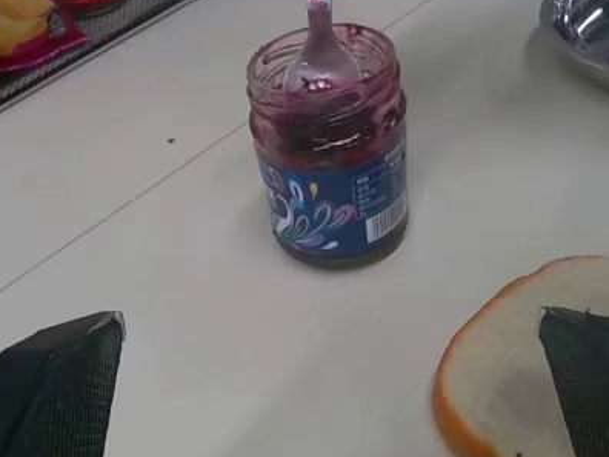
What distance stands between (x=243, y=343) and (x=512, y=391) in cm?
9.8

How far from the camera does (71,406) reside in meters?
0.076

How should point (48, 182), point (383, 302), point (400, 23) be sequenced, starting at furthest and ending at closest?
point (400, 23)
point (48, 182)
point (383, 302)

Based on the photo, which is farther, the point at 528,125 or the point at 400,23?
the point at 400,23

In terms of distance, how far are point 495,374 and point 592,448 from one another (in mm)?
104

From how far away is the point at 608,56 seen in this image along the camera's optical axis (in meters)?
0.332

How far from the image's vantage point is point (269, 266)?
0.258m

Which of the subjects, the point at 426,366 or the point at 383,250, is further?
the point at 383,250

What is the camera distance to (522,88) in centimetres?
33.1

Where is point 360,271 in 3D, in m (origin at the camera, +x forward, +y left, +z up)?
(0.248, -0.022, -0.018)

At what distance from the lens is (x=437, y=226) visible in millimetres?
262

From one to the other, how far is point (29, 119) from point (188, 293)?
210mm

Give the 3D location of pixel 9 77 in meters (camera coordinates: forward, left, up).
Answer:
(0.419, 0.202, 0.103)

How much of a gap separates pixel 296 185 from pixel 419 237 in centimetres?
6.7

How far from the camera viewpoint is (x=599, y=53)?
1.101ft

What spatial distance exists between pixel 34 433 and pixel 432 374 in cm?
16.3

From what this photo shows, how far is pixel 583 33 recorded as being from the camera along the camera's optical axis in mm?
347

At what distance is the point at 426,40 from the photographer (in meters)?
0.387

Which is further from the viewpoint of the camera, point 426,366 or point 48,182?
point 48,182

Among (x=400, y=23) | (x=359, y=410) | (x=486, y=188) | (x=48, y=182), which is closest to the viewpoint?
(x=359, y=410)

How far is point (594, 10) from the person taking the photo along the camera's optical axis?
13.87 inches

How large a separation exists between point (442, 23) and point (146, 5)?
239 mm

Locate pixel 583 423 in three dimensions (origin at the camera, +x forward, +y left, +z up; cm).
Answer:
(8.9, -4.1, -2.9)
